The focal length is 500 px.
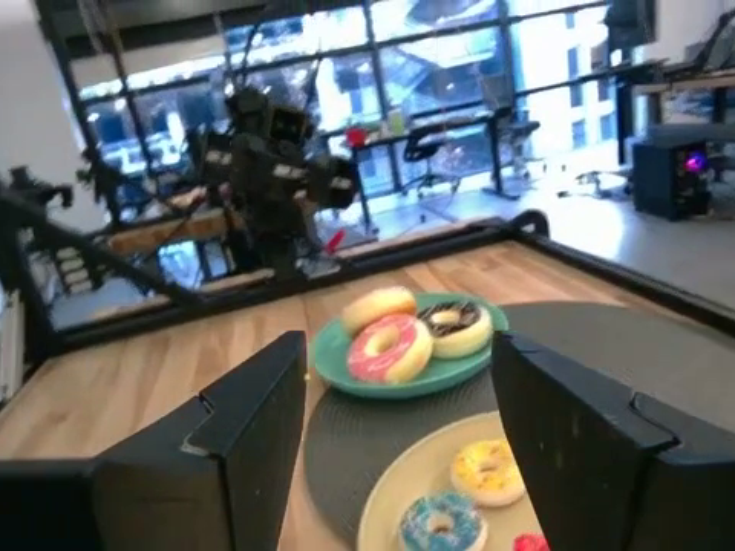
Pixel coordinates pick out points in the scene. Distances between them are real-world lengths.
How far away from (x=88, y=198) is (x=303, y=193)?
6.904 ft

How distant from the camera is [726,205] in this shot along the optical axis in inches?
119.66

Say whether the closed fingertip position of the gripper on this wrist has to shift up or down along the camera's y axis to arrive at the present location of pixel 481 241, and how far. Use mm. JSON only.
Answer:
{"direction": "up", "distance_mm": 74}

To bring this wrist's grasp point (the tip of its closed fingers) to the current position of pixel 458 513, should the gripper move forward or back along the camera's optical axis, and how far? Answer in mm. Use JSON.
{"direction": "forward", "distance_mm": 173}

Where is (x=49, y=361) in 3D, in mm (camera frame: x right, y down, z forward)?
(-454, 124, 703)

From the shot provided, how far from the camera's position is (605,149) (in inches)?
163.15

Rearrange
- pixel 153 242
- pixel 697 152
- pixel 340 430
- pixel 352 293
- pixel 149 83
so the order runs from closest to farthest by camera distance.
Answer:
1. pixel 340 430
2. pixel 352 293
3. pixel 153 242
4. pixel 697 152
5. pixel 149 83

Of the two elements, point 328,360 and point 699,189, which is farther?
point 699,189

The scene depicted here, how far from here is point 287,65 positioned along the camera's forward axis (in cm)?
423.4

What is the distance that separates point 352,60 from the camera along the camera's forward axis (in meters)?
4.288

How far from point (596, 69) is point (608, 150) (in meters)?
0.665

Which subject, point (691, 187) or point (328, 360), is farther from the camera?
point (691, 187)

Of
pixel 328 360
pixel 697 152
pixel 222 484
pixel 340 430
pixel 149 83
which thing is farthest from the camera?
pixel 149 83

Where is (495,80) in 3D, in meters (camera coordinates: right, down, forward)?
(1.148, -1.755, 4.472)

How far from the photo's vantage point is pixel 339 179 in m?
0.611

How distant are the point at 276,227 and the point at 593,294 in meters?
0.423

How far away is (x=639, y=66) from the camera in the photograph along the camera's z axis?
350.6 cm

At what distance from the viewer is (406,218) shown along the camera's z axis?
158.55 inches

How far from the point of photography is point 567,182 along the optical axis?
4.234 meters

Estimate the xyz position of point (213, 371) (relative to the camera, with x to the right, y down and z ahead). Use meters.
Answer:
(-0.178, 0.111, 0.573)

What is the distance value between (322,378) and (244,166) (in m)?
0.257

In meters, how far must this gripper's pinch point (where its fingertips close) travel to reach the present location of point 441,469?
0.251

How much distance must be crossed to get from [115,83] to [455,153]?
9.364 feet

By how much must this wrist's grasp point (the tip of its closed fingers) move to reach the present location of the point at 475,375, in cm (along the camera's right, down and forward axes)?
(8.7, 7.2, 34.1)

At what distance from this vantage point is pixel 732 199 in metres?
3.092

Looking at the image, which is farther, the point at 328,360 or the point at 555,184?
the point at 555,184

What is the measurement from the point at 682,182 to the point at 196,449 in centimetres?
349.0
